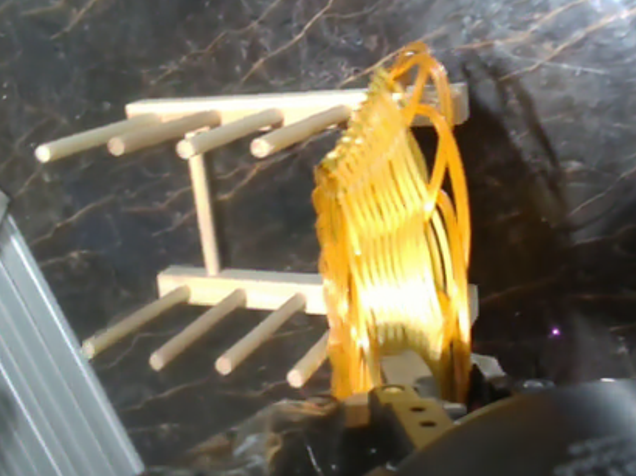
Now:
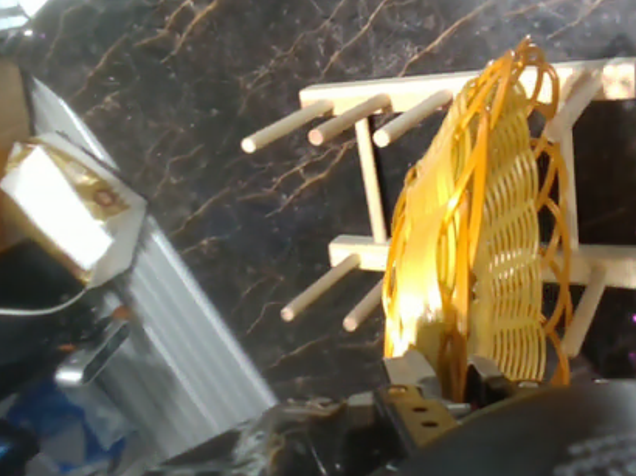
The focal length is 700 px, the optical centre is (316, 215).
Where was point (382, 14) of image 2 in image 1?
[319, 25]
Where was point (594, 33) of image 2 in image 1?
[551, 82]
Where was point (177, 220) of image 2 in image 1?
[44, 226]
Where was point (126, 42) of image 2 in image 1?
[11, 9]
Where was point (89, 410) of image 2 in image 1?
out of view
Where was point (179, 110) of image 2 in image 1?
[64, 98]
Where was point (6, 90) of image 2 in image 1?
out of view
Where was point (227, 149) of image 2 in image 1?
hidden
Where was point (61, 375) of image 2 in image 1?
out of view
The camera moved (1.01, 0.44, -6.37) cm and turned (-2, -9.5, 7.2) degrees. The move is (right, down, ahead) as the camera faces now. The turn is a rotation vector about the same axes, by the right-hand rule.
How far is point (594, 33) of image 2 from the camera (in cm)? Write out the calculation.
In image 1: (551, 82)
Lens distortion: small
With the camera's turn undone = (551, 82) rotated by (2, 9.5, -7.2) degrees = (669, 7)
Disparity in x = 669 − 594 = 75 px
Pixels from centre = 669 − 316 = 353 px
Depth = (focal length × move right − pixels from centre × move ahead) ÷ disparity = (700 × 1.01 − 353 × (-6.37)) ÷ 75 = (707 − (-2248.61)) ÷ 75 = 2955.61 ÷ 75 = 39.4 cm
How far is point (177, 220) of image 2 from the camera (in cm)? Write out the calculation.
In image 1: (44, 226)
Lens distortion: small
With the camera's turn undone = (44, 226) rotated by (2, 9.5, -7.2) degrees = (172, 227)
Disparity in y = 227 − 220 = 7 px, too small to triangulate
Estimated depth ≈ 61.9 cm
